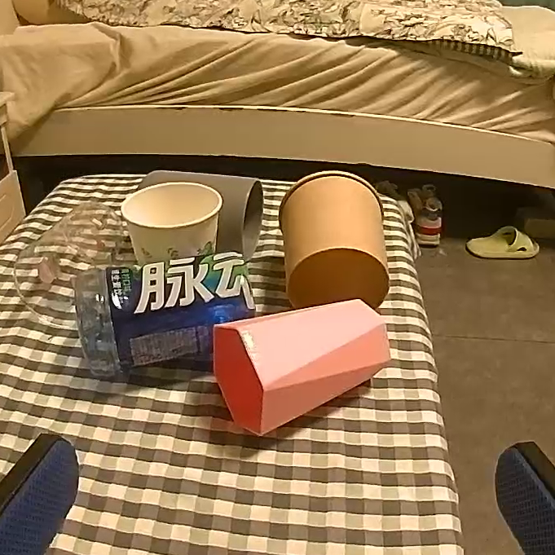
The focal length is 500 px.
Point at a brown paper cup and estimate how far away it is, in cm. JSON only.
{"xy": [332, 222], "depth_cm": 35.4}
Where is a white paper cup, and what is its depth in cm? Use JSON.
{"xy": [169, 232], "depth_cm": 33.1}
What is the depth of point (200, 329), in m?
0.307
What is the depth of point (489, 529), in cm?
75.8
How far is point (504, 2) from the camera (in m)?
2.286
